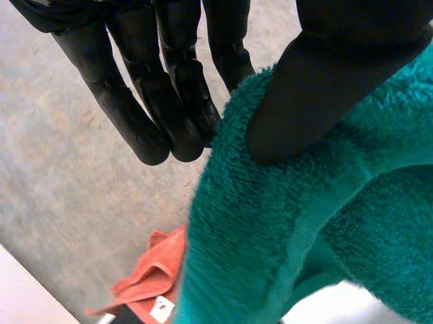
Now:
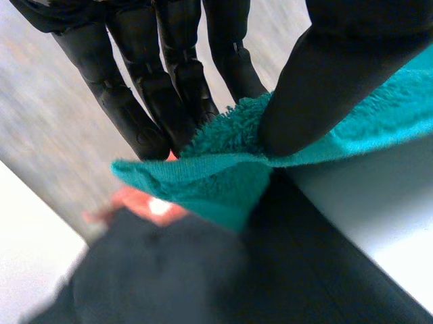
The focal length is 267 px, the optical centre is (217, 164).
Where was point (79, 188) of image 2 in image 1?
[81, 274]
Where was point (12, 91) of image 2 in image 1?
[27, 188]
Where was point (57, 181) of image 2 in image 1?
[60, 268]
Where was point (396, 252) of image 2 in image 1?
out of view
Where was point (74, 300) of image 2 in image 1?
out of view
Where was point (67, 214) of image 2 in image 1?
[68, 300]
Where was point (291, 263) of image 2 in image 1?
out of view
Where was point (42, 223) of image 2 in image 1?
[43, 312]
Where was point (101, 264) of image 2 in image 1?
out of view
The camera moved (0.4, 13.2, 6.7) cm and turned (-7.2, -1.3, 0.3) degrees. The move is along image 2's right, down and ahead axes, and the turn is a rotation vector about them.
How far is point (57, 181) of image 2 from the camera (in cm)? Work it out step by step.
Match in image 1: (60, 268)
Lens distortion: small
Without the rotation = (60, 268) rotated by (7.2, 1.3, -0.3) degrees = (74, 231)
Parallax in y = 231 - 181 = 50 px
Pixels from centre = 231 - 164 = 67 px
Depth = (focal length × move down - pixels from centre × move ahead) / parallax = (267 × 13.2 - 67 × 6.7) / 50 = (3524.4 - 448.9) / 50 = 3075.5 / 50 = 61.5 cm
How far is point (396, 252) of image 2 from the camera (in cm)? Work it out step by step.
Match in image 1: out of view, so can't triangulate
Depth ≈ 17.5 cm
